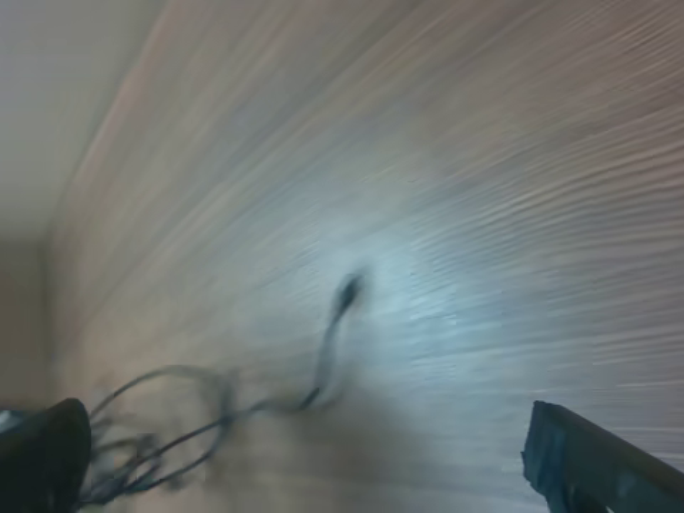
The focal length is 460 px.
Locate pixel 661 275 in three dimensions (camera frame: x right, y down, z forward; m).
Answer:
(0.107, 0.006, 0.161)

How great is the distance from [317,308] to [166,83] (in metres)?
0.318

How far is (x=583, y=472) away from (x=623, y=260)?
0.112 meters

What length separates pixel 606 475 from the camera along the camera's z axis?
0.075m

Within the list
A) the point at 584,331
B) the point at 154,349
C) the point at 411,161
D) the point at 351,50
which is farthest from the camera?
the point at 154,349

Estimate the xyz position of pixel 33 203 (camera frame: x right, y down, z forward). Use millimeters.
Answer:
(-569, -99, 815)

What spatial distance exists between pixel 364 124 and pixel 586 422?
20.8 cm

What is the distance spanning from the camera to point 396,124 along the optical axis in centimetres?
24.4

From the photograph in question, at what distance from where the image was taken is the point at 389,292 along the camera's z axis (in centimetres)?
24.8

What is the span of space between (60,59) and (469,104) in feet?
1.705

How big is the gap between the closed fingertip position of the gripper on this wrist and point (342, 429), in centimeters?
19.4

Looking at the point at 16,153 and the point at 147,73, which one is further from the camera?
the point at 16,153

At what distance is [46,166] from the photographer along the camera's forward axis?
0.714 metres

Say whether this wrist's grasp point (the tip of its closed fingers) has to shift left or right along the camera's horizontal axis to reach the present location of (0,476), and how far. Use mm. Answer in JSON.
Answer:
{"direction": "left", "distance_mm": 44}

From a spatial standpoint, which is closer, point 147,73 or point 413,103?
point 413,103

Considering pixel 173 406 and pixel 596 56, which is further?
pixel 173 406

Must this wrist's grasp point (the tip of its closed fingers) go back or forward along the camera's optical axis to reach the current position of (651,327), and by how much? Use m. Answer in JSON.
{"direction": "forward", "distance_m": 0.069}

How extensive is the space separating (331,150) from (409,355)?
0.129m

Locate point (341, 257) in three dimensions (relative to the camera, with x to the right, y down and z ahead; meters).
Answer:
(-0.001, 0.000, 0.276)

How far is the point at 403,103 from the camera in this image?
0.240 meters

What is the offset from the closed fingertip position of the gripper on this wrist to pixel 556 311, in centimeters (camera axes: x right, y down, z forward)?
(9.0, -1.3, 9.2)

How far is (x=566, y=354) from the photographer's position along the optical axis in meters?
0.184

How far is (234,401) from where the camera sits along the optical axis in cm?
36.7

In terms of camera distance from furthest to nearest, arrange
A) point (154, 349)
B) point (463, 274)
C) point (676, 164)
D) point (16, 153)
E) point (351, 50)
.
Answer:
point (16, 153) > point (154, 349) > point (351, 50) > point (463, 274) > point (676, 164)

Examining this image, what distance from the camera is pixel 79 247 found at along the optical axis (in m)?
0.728

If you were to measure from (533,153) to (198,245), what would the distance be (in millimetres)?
304

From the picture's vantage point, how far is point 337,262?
278mm
